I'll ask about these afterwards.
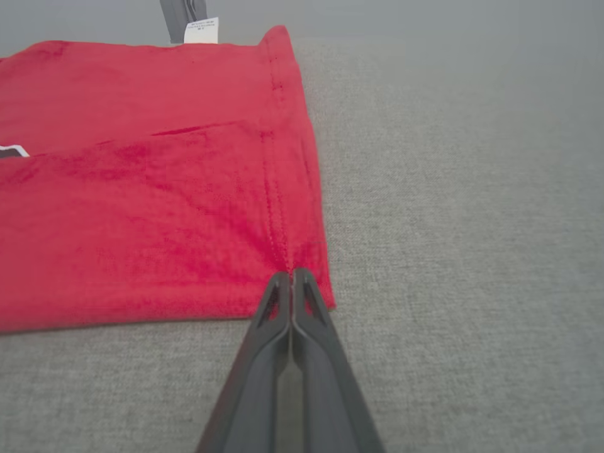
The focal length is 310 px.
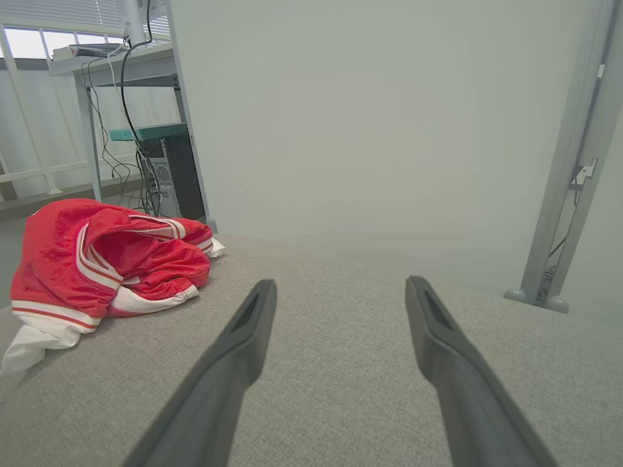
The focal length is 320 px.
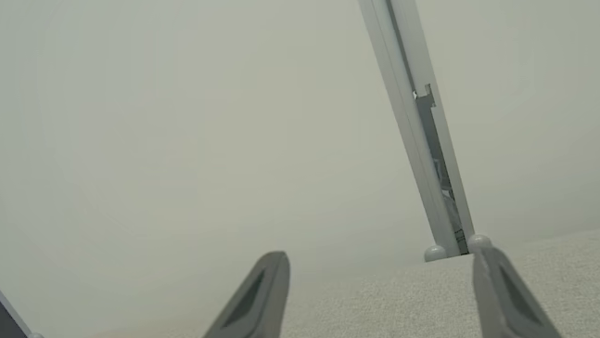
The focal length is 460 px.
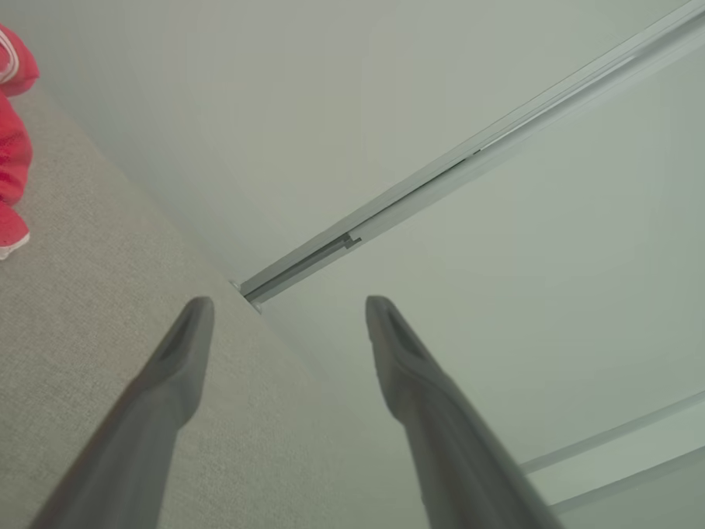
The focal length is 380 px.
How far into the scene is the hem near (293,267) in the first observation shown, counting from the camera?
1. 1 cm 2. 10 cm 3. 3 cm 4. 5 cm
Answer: 2.
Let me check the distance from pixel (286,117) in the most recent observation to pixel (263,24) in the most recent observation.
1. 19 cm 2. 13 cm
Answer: 2.
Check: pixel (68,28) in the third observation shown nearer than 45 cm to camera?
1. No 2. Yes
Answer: 1.
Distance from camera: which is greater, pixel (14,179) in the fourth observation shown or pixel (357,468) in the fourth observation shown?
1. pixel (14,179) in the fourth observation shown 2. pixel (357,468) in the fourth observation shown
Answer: 2.
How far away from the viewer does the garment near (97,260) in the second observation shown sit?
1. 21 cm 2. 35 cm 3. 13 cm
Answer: 2.
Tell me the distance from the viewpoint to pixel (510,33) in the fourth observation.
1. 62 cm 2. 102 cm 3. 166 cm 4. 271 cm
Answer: 1.
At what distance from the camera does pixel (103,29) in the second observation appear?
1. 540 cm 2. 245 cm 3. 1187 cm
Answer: 2.
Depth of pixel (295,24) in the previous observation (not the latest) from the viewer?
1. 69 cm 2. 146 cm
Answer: 1.
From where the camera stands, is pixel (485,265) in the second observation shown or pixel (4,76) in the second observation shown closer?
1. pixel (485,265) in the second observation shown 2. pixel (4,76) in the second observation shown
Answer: 1.
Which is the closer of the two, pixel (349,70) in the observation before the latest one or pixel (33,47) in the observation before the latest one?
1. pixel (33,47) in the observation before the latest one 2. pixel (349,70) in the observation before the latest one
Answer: 2.
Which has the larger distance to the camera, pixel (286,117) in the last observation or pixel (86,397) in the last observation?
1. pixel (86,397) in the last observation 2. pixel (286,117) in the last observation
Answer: 2.
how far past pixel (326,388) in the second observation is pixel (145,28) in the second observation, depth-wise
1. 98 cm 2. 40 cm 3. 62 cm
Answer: 1.
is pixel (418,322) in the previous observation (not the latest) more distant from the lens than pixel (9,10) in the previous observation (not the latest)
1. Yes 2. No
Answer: 2.
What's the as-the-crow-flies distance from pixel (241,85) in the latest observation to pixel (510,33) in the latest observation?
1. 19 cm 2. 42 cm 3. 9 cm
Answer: 2.
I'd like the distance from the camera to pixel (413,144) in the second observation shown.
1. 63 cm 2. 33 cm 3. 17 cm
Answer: 1.
